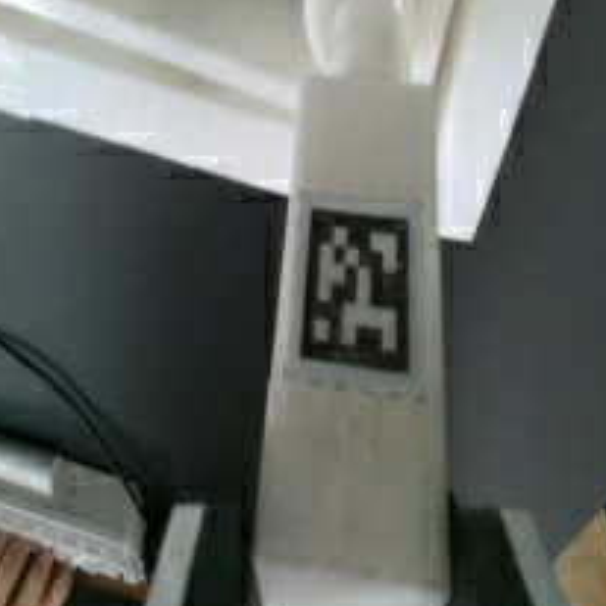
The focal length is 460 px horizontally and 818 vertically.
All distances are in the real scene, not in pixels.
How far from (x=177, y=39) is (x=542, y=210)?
6.18 inches

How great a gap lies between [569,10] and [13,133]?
24.8 cm

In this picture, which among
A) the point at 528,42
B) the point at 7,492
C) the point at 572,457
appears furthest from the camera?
the point at 7,492

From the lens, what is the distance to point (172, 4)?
153 mm

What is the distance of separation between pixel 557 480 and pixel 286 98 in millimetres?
256

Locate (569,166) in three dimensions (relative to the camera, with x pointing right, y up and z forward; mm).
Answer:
(110, 32, 189)

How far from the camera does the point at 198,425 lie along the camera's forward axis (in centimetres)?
35.6

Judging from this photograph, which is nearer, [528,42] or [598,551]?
[528,42]

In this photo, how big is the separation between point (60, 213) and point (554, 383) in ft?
0.918

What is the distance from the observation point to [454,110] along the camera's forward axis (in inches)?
5.87

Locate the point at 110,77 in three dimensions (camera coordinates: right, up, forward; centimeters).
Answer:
(-6.8, 4.5, 16.6)

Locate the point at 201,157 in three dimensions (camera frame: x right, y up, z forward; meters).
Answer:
(-0.038, 0.031, 0.176)

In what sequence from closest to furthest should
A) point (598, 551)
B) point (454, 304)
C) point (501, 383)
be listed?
point (454, 304) < point (501, 383) < point (598, 551)

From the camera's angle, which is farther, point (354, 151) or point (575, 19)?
point (575, 19)

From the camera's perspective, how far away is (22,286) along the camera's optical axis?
30.1 centimetres

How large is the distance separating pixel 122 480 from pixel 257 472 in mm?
125

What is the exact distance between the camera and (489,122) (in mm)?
149

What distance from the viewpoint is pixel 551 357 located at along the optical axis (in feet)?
0.818

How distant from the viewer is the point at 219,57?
154 millimetres

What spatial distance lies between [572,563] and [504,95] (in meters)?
2.445

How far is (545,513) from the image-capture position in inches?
13.16

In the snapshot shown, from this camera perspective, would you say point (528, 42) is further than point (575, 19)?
No

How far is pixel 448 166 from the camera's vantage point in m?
0.160
